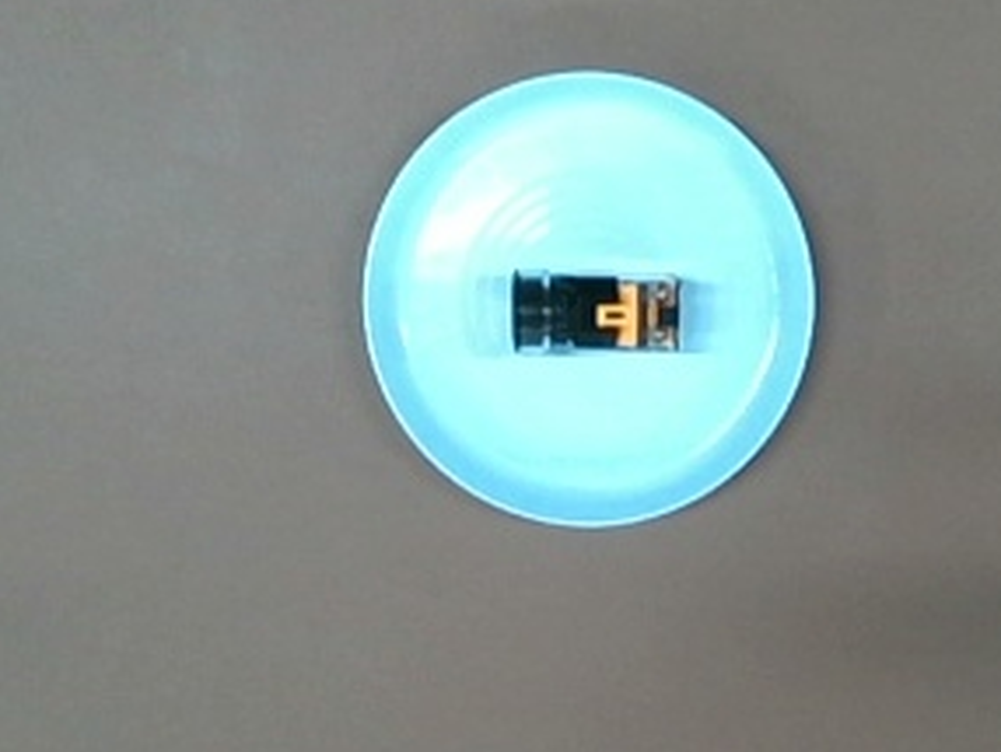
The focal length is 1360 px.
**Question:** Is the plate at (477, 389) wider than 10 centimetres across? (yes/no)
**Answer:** yes

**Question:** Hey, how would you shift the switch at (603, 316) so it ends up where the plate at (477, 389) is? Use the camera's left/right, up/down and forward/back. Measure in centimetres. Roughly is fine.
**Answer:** left 6, down 3, forward 4

